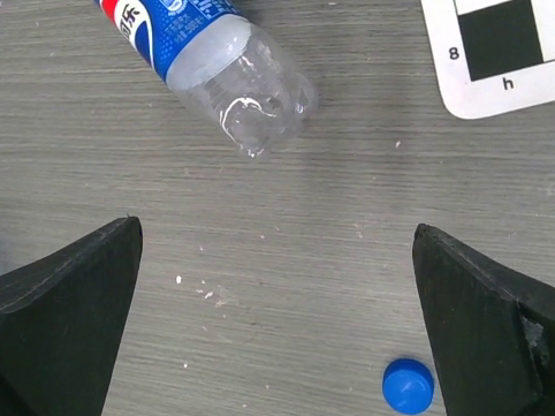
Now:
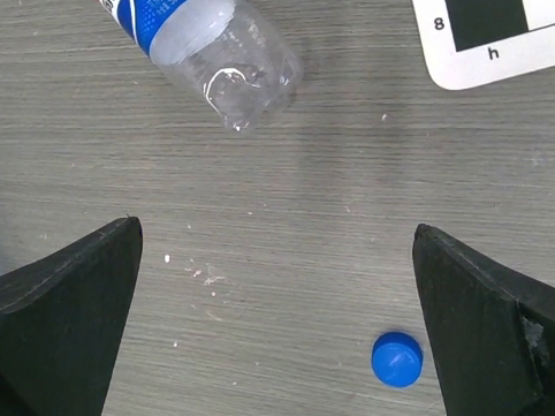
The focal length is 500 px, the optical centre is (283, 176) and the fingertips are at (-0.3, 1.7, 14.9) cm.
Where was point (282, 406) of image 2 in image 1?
out of view
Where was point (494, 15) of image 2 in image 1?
[509, 46]
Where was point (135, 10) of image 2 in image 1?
[152, 38]
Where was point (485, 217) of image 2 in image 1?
[497, 245]
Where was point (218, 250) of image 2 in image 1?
[229, 272]
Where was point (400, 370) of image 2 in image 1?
[411, 397]
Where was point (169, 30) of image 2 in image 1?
[187, 57]
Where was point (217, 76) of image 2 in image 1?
[233, 105]
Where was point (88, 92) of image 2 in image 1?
[102, 113]
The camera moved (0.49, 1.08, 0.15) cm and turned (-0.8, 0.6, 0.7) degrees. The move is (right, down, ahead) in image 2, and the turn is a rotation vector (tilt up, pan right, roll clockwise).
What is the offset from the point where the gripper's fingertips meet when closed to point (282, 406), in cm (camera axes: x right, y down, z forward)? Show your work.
Match in image 1: out of view, so can't triangulate
Depth ≈ 33.2 cm
Right of the camera = (x - centre x) * depth / focal length = (282 - 283) * 33.2 / 500 = -0.1 cm
Down from the camera = (y - centre y) * depth / focal length = (406 - 176) * 33.2 / 500 = 15.3 cm
Offset = (right, down, depth) - fingertips = (-0.1, 15.3, 33.2) - (-0.3, 1.7, 14.9) = (0.2, 13.6, 18.3) cm
Would closing now pinch that exact spot? no
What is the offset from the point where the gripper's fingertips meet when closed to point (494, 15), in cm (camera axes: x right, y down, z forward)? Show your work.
Match in image 1: (509, 46)
Lens distortion: small
With the camera's turn undone = (509, 46) rotated by (0.8, -0.6, -0.7) degrees = (502, 36)
Shift in y = 36 - 15 = 21 px
Pixels from centre = 36 - 176 = -140 px
Depth = (focal length * move down - pixels from centre * move ahead) / shift = (500 * 1.08 - (-140) * 0.15) / 21 = (540 - (-21)) / 21 = 561 / 21 = 26.7 cm
Right of the camera ≈ 11.4 cm
Down from the camera ≈ -8.7 cm
Offset = (right, down, depth) - fingertips = (11.4, -8.7, 26.7) - (-0.3, 1.7, 14.9) = (11.7, -10.4, 11.8) cm
Would closing now pinch that exact spot? no
